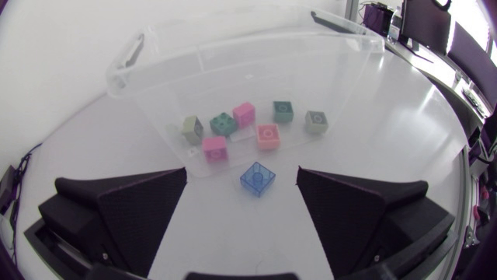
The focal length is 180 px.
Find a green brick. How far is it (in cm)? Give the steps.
Pixel: (223, 124)
Edge pixels: (213, 131), (233, 119)
Apparent size = √((233 - 213)² + (131 - 119)²) = 23 px
Physical size ≈ 2.3 cm
Depth = focal length · physical size / apparent size = 180 · 2.3 / 23 = 18.0 cm
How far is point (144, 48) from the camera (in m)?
0.192
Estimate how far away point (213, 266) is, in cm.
15.1
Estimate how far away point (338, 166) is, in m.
0.232
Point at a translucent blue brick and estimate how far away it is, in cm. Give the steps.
Pixel: (258, 178)
Edge pixels: (248, 189), (266, 169)
Apparent size = √((266 - 248)² + (189 - 169)²) = 27 px
Physical size ≈ 3.3 cm
Depth = focal length · physical size / apparent size = 180 · 3.3 / 27 = 22.0 cm
